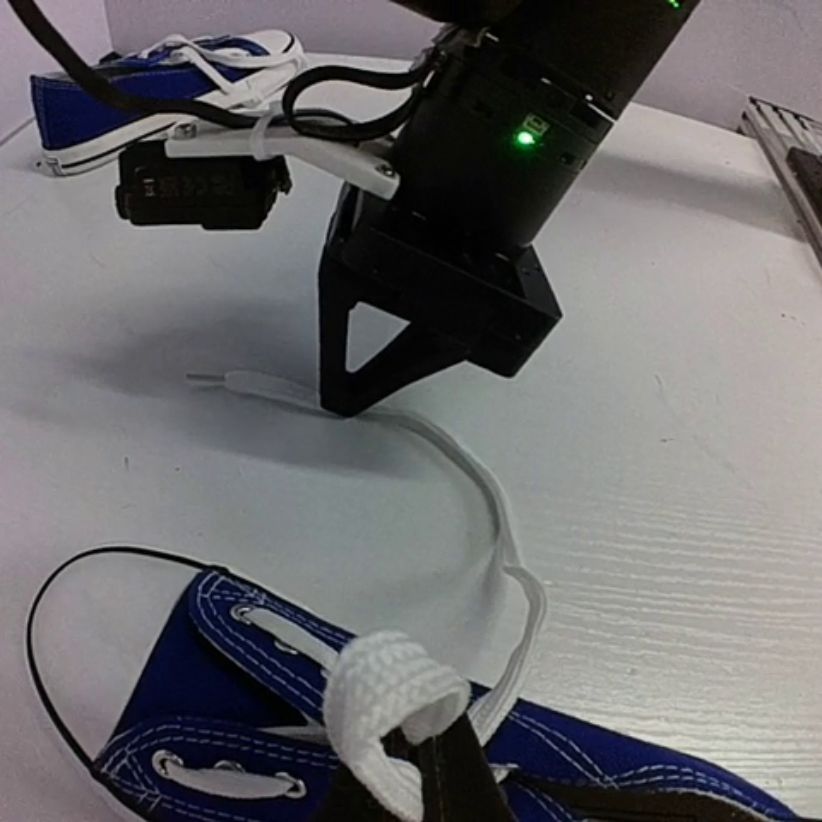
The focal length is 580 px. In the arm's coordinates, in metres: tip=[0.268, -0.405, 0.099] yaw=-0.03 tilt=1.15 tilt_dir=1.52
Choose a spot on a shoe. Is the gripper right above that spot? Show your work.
Shoe: pixel (213, 677)
Where the gripper would land: (406, 750)
Gap right in the image ≈ -0.053 m
Gap up in the image ≈ 0.011 m
Image right, in the arm's axes = (cos(yaw), sin(yaw)) = (cos(-0.03), sin(-0.03)) = (1.000, -0.030)
Image up, in the arm's axes = (-sin(yaw), cos(yaw)) = (0.030, 1.000)
Move = gap right · image right + gap up · image up = -0.053 · (1.000, -0.030) + 0.011 · (0.030, 1.000) = (-0.053, 0.013) m
Target = tip + move = (0.268, -0.405) + (-0.053, 0.013) = (0.215, -0.392) m
Length of the move = √((-0.053)² + 0.013²) = 0.055 m
Lined up (within 0.02 m)? 0.055 ≥ 0.02, so no
